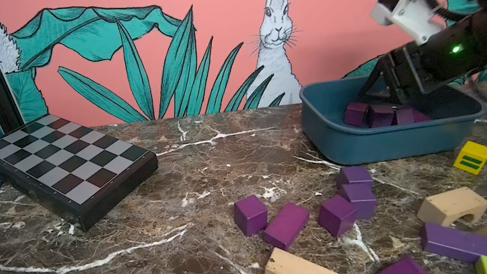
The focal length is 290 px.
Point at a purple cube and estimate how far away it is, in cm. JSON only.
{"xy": [250, 210], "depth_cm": 33.8}
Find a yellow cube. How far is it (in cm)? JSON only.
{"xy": [474, 154], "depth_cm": 39.7}
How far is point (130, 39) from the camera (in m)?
0.548
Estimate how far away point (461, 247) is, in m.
0.299
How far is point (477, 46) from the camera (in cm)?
32.3
